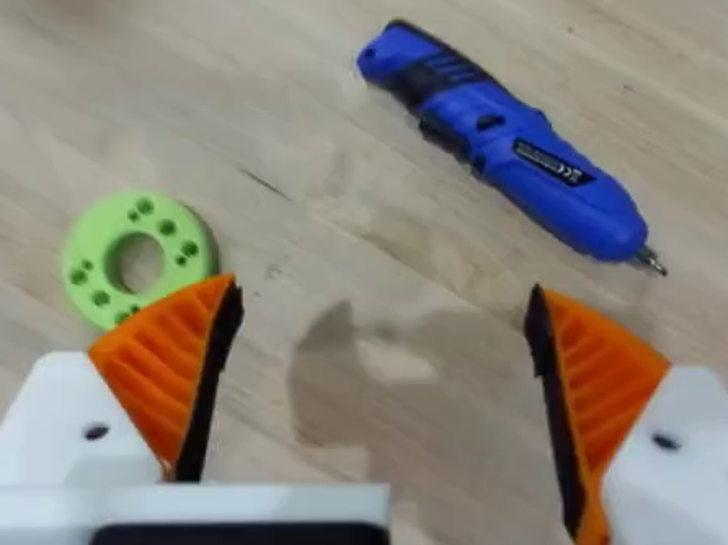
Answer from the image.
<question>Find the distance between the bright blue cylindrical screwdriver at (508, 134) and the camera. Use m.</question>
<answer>0.351m</answer>
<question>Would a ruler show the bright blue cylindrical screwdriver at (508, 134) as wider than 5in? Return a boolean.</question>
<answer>false</answer>
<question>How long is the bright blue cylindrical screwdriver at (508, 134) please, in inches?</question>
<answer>9.0in</answer>
